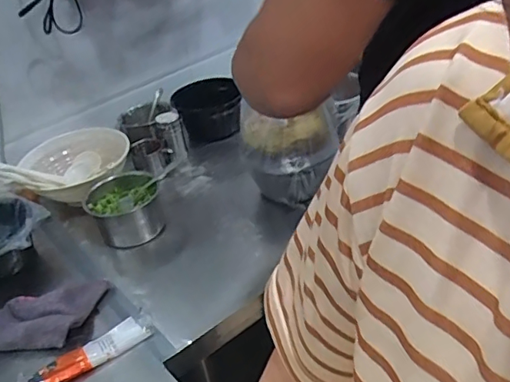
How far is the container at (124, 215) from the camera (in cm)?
94.0
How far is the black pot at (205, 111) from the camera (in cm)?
118.8
